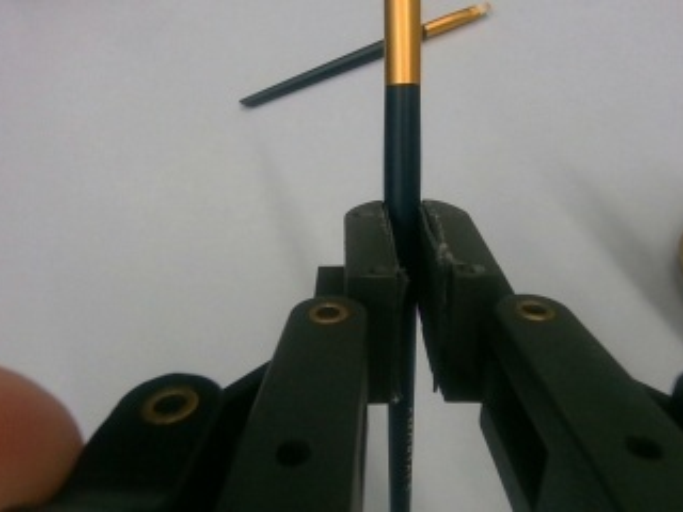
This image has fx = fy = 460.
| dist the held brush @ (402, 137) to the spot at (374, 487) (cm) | 12.8 |
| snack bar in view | nope |
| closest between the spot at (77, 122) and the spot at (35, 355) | spot at (35, 355) |
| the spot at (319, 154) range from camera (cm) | 23.1 |
